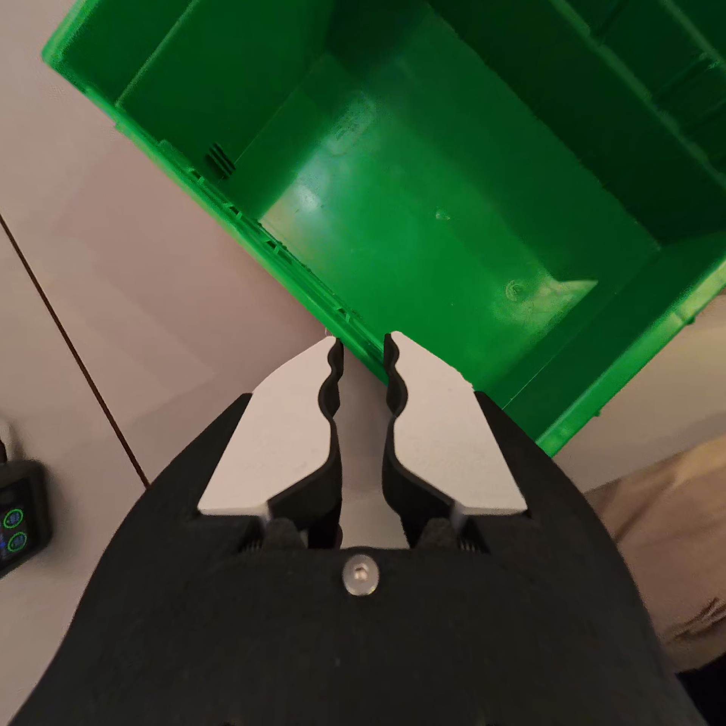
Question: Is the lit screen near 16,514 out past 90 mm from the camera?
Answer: Yep.

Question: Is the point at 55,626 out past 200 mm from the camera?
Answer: Yep.

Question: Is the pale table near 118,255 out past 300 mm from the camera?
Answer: Nope.

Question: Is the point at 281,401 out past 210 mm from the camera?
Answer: Nope.

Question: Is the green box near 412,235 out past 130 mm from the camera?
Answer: Yep.

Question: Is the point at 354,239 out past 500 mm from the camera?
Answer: Nope.

